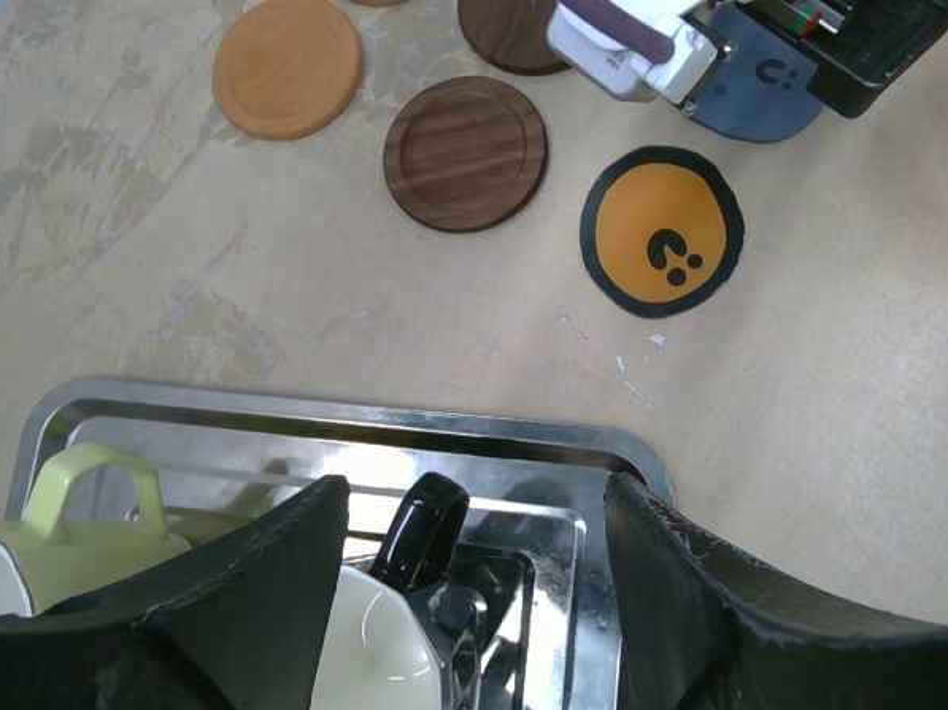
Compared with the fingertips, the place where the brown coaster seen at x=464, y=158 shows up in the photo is higher.
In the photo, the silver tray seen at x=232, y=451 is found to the left of the gripper.
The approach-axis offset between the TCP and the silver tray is 4.5 inches.
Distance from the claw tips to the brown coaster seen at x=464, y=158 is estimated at 9.3 inches.
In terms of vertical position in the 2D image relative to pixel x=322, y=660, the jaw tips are further up.
